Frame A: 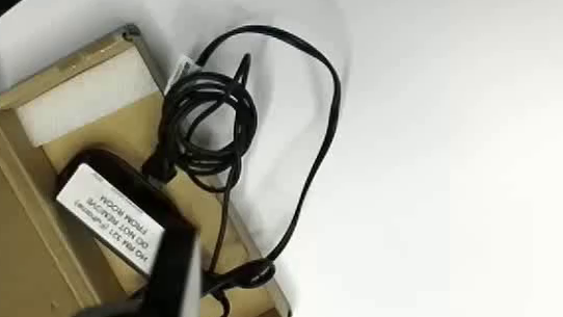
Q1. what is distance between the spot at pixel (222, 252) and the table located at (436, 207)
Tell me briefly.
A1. Roughly 175 millimeters.

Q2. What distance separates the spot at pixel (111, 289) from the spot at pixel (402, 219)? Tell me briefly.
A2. Roughly 237 millimeters in a straight line.

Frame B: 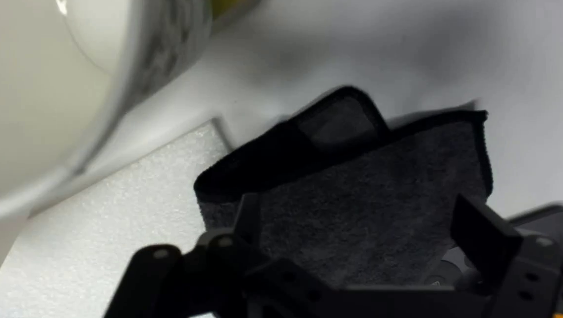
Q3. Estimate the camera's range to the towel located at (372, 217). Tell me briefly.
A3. Its depth is about 207 millimeters.

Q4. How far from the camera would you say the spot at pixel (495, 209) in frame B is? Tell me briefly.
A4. Its depth is about 231 millimeters.

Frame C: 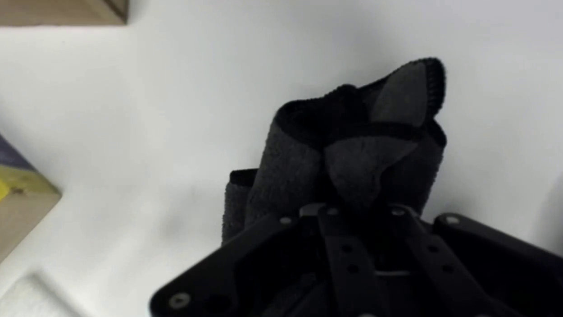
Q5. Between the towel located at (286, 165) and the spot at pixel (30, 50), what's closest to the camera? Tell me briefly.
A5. That would be the towel located at (286, 165).

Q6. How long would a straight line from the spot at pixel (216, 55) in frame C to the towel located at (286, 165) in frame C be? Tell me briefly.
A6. 120 millimeters or so.

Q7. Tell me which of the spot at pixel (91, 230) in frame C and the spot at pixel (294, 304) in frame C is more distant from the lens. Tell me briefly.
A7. The spot at pixel (91, 230) in frame C is the farther one.

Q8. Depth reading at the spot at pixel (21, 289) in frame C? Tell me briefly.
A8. That's 207 millimeters.

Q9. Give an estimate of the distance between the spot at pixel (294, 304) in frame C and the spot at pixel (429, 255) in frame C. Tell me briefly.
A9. I'd say 41 millimeters.

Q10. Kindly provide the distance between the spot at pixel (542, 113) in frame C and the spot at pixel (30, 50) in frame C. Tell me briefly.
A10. Around 339 millimeters.

